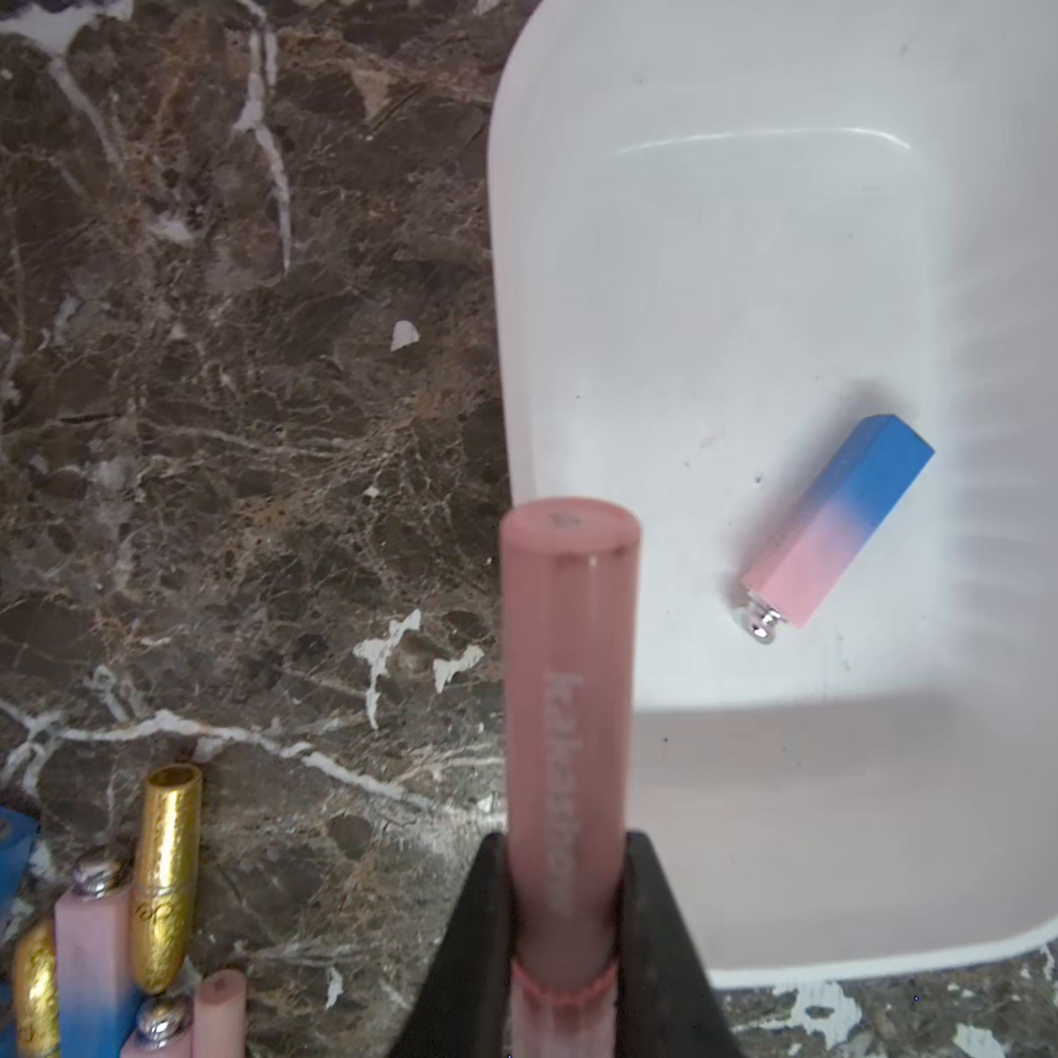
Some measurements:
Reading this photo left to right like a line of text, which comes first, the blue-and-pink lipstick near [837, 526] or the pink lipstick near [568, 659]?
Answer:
The pink lipstick
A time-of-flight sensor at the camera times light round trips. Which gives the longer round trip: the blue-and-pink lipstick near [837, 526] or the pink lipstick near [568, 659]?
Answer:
The blue-and-pink lipstick
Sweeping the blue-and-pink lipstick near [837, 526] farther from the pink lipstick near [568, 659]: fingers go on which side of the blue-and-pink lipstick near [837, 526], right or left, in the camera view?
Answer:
Left
